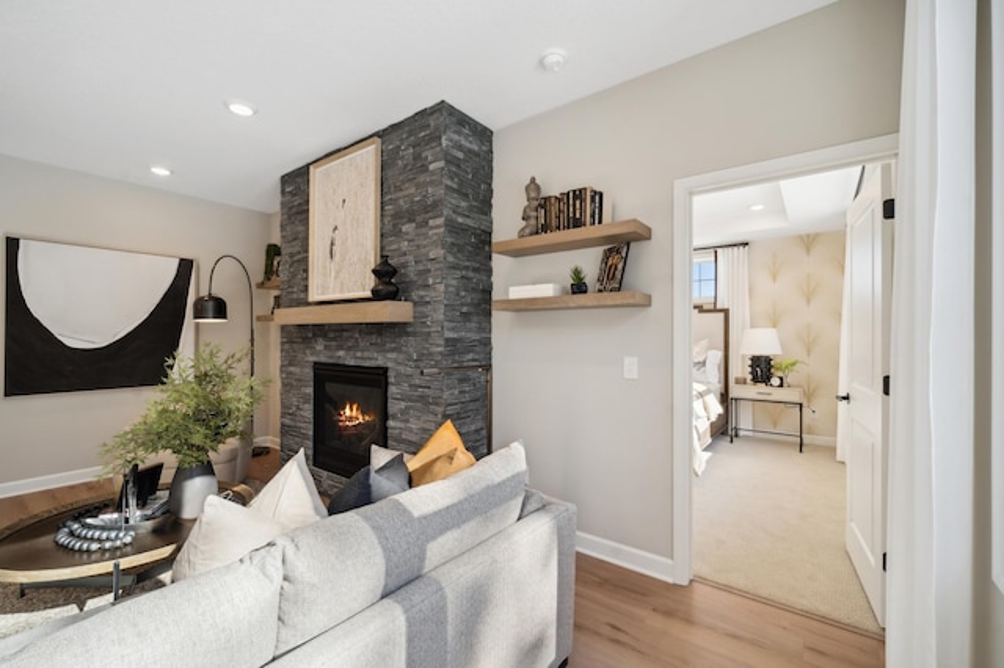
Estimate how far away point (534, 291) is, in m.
2.730
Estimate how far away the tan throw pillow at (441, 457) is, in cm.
179.2
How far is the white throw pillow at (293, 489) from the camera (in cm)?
143.8
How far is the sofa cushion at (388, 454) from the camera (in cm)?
189.9
